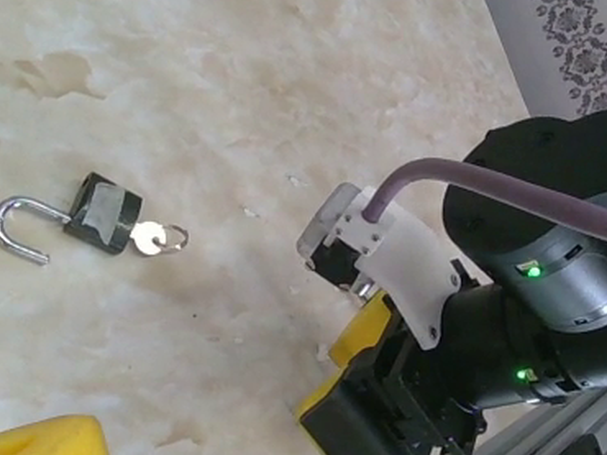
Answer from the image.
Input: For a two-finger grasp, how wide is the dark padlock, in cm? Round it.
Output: The span of the dark padlock from edge to edge is 3 centimetres.
